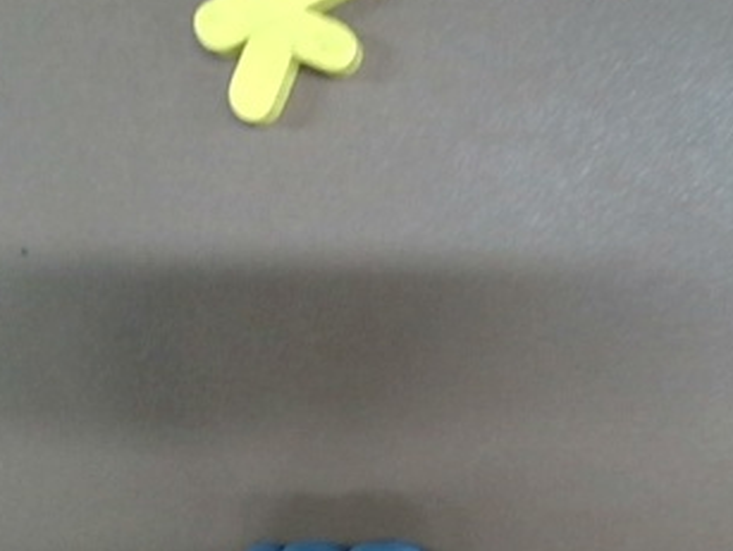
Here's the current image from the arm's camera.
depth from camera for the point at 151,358 About 17.6cm.
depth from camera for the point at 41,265 About 17.8cm.
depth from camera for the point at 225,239 About 17.3cm.
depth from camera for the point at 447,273 About 16.8cm.
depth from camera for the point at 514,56 About 16.6cm.
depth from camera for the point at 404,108 About 16.8cm.
